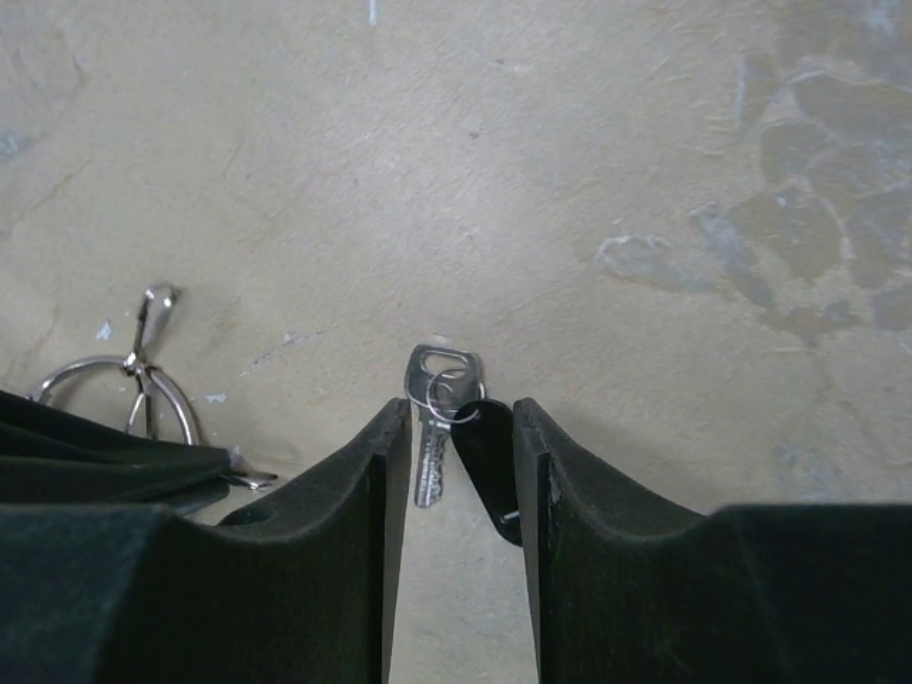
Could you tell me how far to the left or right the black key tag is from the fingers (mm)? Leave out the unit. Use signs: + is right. +6
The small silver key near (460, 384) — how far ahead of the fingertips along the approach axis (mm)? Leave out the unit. 20
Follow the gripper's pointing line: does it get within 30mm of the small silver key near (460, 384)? Yep
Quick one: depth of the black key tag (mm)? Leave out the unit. 171
